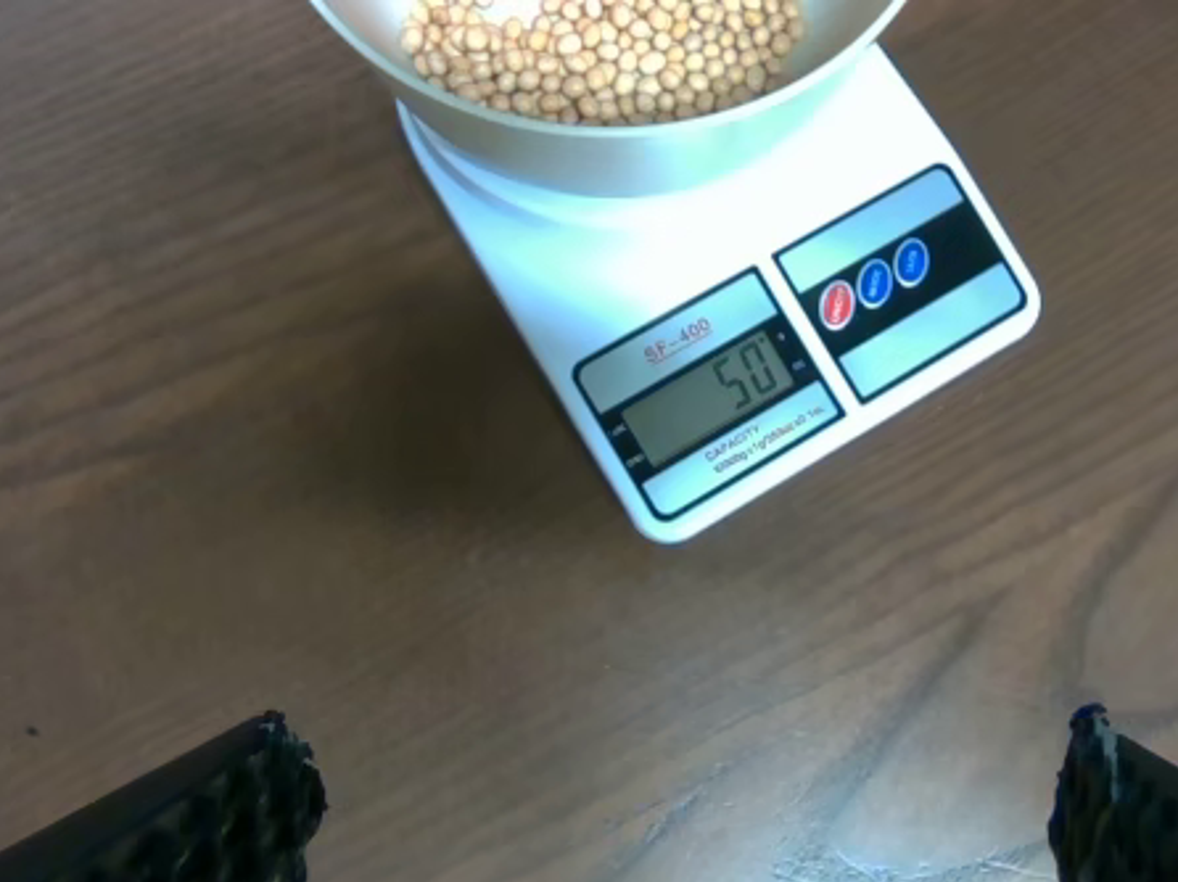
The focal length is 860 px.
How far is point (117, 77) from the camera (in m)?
0.297
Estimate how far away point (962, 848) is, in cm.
26.3
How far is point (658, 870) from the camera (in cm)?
25.7
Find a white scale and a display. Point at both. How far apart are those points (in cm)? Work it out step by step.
White scale: at (748, 307), depth ≈ 27.1 cm
Display: at (743, 378), depth ≈ 26.9 cm
Offset in the image plane ≈ 2.3 cm
Depth offset = 27.1 − 26.9 = 0.2 cm
Distance = √(offset in the image plane² + depth offset²) = √(2.3² + 0.2²) = 2.3 cm
